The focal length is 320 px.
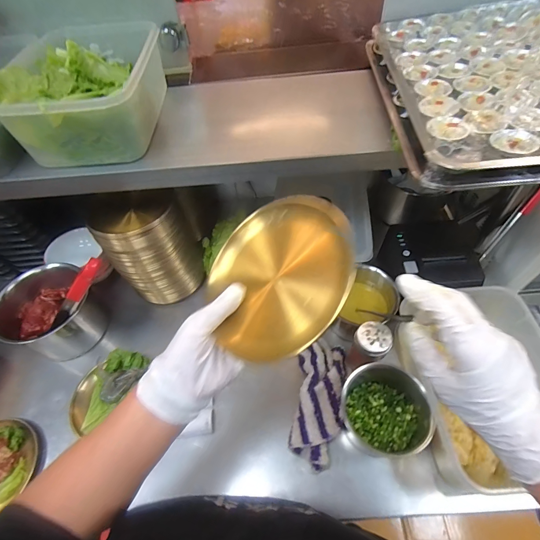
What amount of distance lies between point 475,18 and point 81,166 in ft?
2.52

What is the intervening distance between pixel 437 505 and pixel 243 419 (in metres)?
0.34

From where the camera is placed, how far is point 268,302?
0.32 m

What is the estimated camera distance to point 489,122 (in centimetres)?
43.5

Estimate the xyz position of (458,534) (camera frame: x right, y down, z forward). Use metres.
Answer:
(0.647, 0.908, 1.049)

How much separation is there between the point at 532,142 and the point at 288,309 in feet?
1.25

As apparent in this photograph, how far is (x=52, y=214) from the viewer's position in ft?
2.27

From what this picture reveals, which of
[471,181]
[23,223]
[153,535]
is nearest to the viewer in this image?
[153,535]

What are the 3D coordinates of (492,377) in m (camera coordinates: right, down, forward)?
(0.173, 0.084, 0.241)

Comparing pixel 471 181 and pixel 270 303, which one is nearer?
pixel 270 303

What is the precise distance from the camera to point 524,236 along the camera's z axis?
0.66m

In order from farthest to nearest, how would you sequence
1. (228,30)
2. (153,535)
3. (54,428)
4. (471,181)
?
1. (228,30)
2. (54,428)
3. (471,181)
4. (153,535)

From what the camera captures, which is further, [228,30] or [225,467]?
[228,30]

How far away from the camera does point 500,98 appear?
0.46 metres

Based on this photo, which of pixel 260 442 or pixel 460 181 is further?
pixel 260 442

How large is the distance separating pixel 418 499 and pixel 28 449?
675mm

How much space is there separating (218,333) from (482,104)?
1.589 ft

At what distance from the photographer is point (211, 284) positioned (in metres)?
0.36

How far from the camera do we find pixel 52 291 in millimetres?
713

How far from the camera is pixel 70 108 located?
1.468 ft

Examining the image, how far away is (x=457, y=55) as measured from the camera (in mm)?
555

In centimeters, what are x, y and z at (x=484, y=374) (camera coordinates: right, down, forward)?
(16.8, 8.2, 24.4)

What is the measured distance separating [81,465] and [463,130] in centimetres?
59.7
